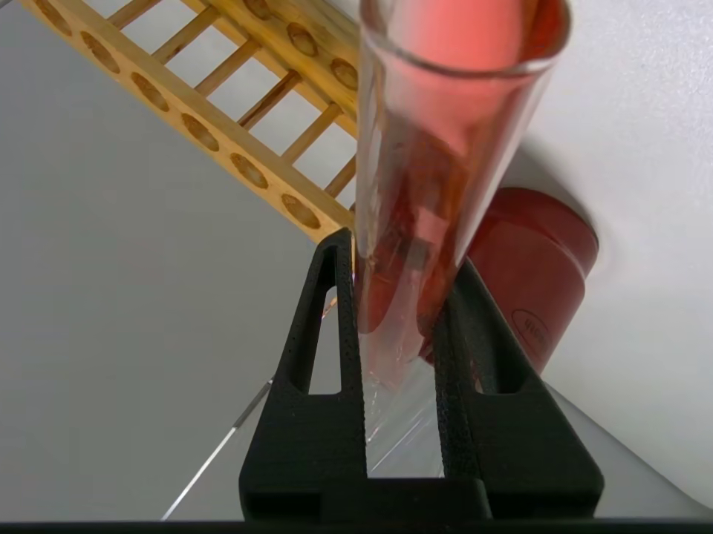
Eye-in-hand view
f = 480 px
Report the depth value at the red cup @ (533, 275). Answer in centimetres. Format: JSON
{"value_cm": 22.5}
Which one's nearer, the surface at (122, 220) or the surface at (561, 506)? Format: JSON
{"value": "surface at (561, 506)"}
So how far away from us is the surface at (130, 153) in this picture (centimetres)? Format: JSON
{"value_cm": 41.1}
